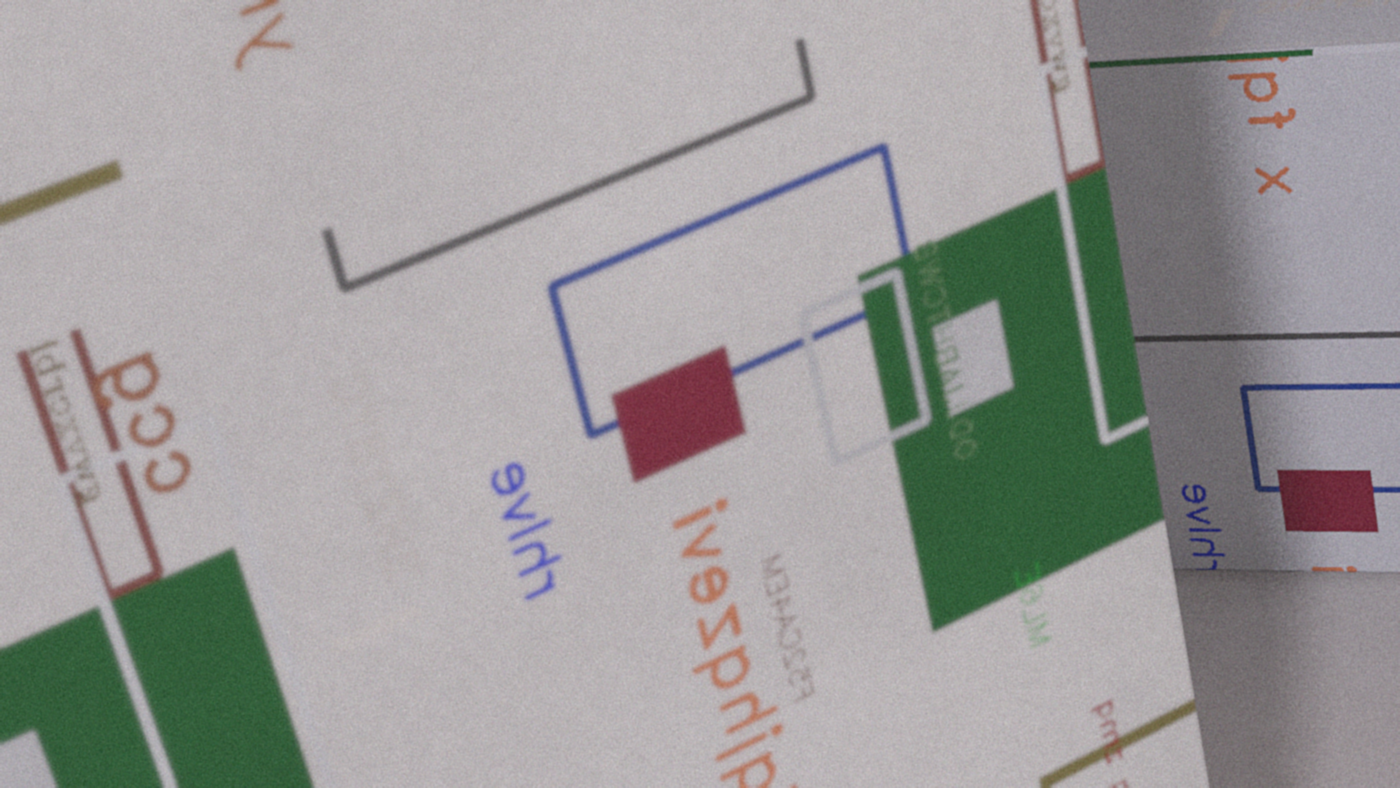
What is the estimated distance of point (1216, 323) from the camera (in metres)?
0.385

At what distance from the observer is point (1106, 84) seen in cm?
37.4

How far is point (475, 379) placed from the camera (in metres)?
0.204

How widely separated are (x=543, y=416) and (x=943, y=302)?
33mm

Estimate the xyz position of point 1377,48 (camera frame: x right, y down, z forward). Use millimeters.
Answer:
(83, -42, 359)

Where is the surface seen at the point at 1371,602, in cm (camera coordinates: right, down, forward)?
(8.9, 2.8, 39.1)

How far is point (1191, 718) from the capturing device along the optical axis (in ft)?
0.808

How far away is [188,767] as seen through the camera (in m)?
0.203

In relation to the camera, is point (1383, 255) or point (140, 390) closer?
point (140, 390)

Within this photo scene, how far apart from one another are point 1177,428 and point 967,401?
0.176m

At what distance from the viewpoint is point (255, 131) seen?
19.1cm

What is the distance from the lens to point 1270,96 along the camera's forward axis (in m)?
0.366

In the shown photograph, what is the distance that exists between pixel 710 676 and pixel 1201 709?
0.555ft

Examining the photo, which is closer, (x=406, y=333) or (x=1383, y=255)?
(x=406, y=333)

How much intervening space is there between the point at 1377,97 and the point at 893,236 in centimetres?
16.2

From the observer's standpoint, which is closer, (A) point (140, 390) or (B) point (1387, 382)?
(A) point (140, 390)

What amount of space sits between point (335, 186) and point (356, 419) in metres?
0.017

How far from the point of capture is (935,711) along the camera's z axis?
233 millimetres

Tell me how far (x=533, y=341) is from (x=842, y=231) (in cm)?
2.5

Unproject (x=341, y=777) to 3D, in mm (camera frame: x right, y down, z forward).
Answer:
(-26, 27, 209)

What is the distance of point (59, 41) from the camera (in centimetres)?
18.3
